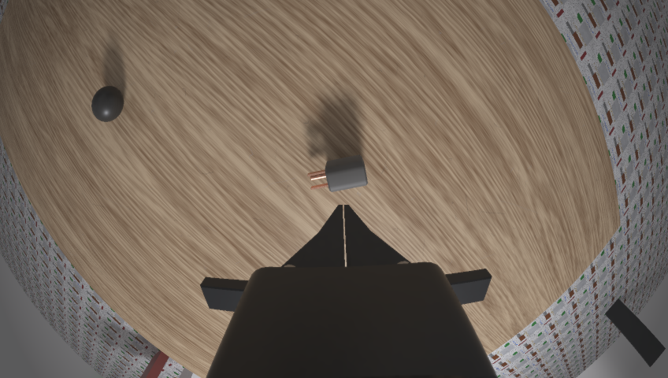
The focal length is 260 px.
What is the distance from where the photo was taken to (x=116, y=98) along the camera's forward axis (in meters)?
0.201

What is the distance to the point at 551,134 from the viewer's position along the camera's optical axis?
0.745ft

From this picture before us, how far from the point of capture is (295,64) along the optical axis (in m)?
0.217

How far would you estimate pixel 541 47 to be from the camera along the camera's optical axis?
195 millimetres

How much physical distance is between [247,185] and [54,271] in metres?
2.590

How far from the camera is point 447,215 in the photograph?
0.262 m

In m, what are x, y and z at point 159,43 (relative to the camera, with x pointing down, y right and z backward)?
(-0.160, -0.192, -0.205)

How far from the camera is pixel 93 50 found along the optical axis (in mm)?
199

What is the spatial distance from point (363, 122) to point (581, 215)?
1.198ft

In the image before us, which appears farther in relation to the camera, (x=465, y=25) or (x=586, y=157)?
(x=586, y=157)

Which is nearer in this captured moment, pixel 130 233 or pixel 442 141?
pixel 442 141

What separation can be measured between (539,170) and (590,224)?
0.184 metres

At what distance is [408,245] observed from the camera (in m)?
0.274

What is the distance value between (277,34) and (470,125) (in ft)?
0.686

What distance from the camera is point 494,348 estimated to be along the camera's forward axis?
0.347 m

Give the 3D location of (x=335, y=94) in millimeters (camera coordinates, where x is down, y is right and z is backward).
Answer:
(-87, 2, -226)

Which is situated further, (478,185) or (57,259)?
(57,259)

